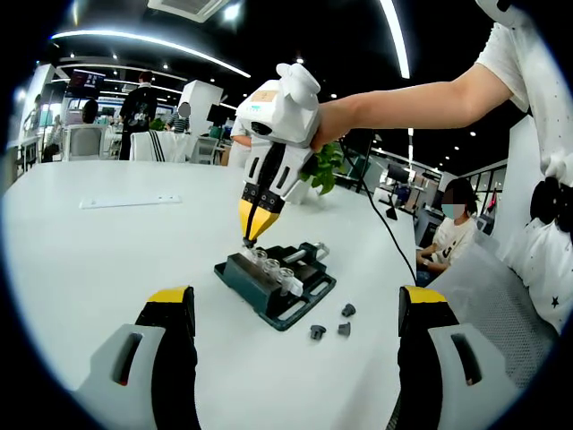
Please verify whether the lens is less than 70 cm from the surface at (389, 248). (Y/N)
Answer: Y.
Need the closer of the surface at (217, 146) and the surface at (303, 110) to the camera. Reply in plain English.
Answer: I'd say the surface at (303, 110).
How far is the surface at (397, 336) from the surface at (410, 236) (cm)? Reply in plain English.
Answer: Roughly 70.6 cm.
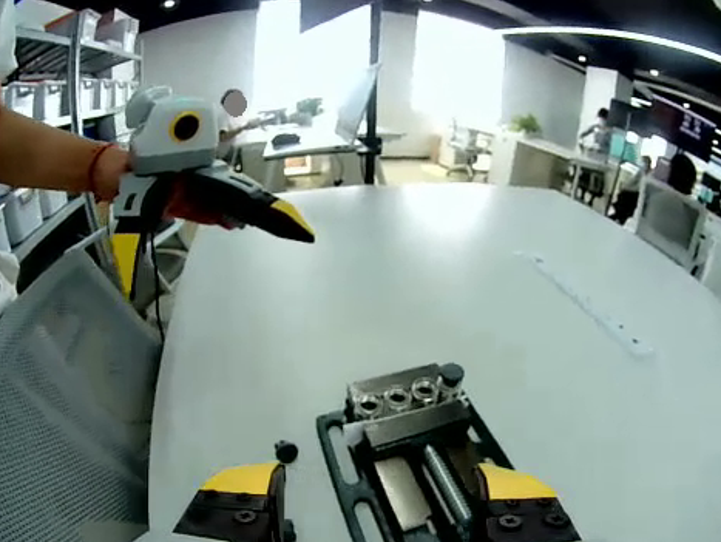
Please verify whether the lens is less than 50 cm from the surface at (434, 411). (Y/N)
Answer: Y.
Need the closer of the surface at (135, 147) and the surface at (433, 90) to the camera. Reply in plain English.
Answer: I'd say the surface at (135, 147).
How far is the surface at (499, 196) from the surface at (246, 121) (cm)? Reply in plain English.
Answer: Roughly 276.8 cm.
